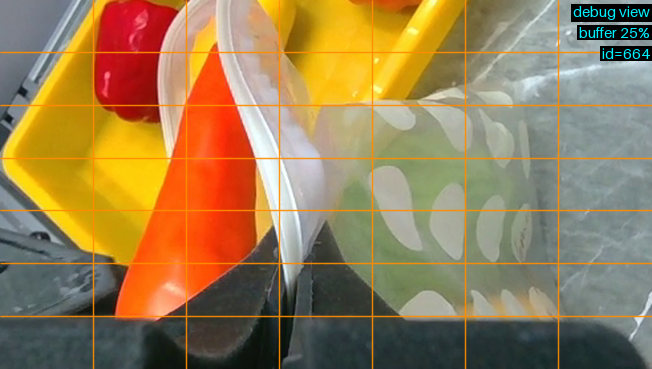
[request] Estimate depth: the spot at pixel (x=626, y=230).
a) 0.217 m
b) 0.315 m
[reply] b)
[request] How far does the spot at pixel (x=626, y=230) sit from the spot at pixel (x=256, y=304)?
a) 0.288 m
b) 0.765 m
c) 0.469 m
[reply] a)
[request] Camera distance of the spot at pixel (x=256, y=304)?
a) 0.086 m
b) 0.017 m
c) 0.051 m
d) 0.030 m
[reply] a)
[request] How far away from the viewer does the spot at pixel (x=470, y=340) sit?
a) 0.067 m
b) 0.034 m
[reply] b)
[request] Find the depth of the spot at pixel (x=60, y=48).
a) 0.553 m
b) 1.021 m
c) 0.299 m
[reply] a)
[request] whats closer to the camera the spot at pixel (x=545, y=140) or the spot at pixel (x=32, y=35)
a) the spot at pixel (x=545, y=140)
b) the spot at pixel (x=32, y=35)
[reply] a)
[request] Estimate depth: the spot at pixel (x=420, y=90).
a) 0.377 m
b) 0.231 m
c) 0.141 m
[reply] a)
